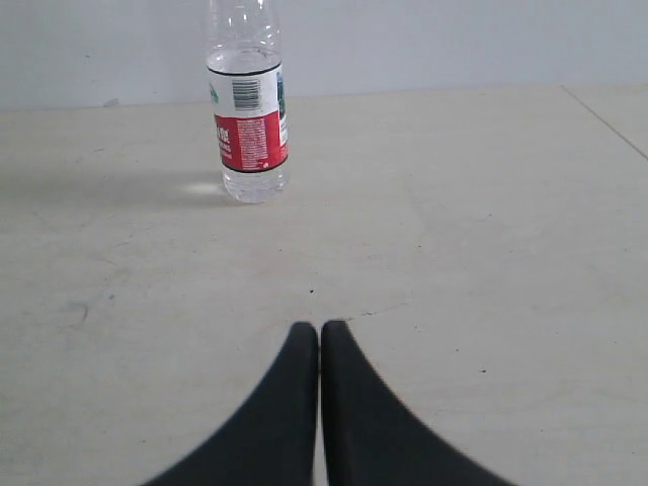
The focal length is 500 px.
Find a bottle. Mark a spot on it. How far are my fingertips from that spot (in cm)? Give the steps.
Where the fingertips would meet: at (329, 362), depth ~ 12.0 cm
Bottle: at (244, 41), depth ~ 40.4 cm
Forward = object depth - fingertip depth = 40.4 - 12.0 = 28.4 cm
Right of the fingertips ~ -6.5 cm
Down from the fingertips ~ -18.0 cm
Total distance = sqrt(forward**2 + right**2 + down**2) = sqrt(28.4**2 + (-6.5)**2 + (-18.0)**2) = 34.2 cm
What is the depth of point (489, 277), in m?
0.383
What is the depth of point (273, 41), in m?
0.426
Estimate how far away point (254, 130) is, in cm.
44.3
